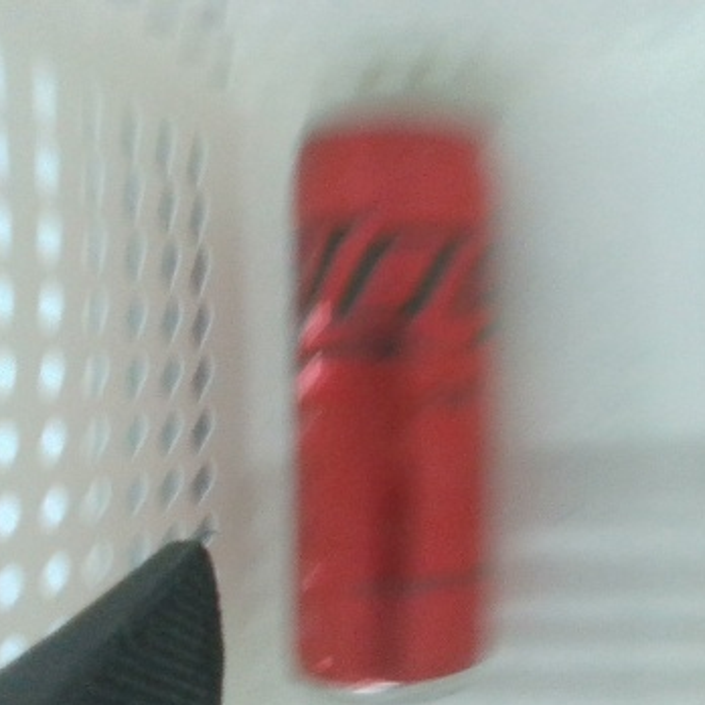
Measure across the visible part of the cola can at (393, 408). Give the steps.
Actual span ≈ 13.2 cm
Edges: (393, 124), (393, 683)
Span in pixels = 683 - 124 = 559 px
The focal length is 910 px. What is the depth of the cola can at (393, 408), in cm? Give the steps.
Distance = focal length · actual span / span in pixels = 910 · 13.2 / 559 = 21.5 cm
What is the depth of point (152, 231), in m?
0.26
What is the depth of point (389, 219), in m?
0.21
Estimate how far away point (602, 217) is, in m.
0.26
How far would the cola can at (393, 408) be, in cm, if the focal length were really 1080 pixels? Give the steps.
Distance = focal length · actual span / span in pixels = 1080 · 13.2 / 559 = 25.5 cm
